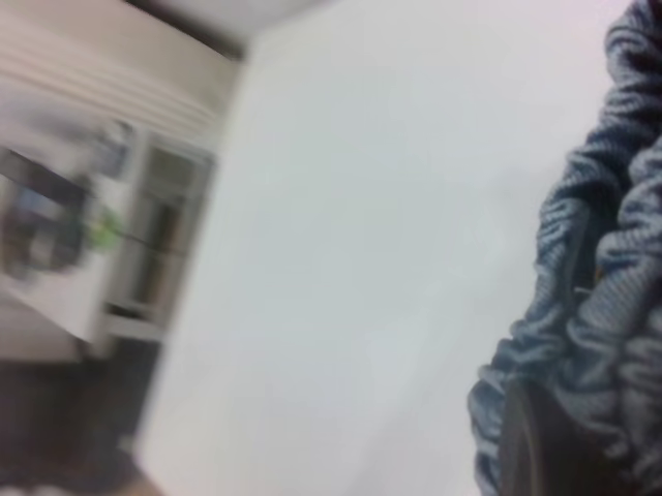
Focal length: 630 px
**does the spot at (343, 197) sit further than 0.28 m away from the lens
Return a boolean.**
True

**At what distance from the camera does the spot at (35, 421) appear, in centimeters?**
173.4 cm

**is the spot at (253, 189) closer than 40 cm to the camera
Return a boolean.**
False

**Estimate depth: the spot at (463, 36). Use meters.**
0.517 m

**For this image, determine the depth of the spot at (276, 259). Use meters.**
0.665 m

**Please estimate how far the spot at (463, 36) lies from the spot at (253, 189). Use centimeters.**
31.9 cm

